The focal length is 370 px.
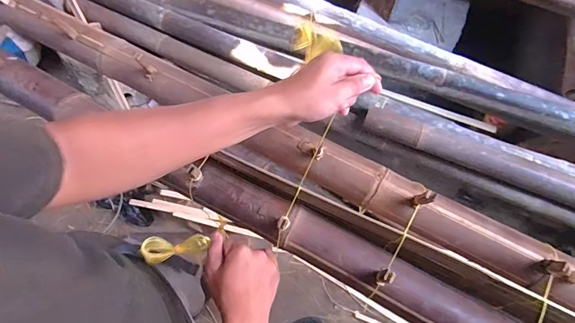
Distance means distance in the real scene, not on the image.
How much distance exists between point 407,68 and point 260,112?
86.4 cm

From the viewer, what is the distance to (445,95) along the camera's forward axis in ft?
3.669

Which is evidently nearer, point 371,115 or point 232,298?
point 232,298

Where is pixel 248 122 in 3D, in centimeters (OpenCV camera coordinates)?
(-4.3, -4.4, 41.0)

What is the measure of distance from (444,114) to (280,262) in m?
0.785

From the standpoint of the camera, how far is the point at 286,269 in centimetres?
140.7

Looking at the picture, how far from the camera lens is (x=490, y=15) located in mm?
1890

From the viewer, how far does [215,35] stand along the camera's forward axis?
123.4 centimetres

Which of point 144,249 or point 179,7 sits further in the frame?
point 179,7

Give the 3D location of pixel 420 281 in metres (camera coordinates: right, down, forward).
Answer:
(0.184, 0.167, 0.510)

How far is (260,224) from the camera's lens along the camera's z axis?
1.757 feet

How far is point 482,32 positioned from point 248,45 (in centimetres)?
141.9

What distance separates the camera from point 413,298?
49.6 cm

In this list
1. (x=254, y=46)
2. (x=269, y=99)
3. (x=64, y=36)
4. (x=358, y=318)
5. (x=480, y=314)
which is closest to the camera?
(x=269, y=99)

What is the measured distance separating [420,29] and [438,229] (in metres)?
1.542

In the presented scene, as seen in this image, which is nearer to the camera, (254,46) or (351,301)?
(254,46)

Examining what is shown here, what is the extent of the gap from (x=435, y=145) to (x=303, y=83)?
2.348ft

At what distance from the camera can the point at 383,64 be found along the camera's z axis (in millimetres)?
1147

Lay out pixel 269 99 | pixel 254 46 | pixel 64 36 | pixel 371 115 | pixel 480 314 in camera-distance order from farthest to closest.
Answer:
pixel 254 46 > pixel 371 115 > pixel 64 36 > pixel 480 314 > pixel 269 99

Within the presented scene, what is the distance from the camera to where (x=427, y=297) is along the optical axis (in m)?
0.497

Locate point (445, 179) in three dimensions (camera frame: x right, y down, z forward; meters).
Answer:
(0.469, 0.053, 1.094)

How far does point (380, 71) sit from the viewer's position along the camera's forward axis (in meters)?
1.148

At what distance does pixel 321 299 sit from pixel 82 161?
1.203 m
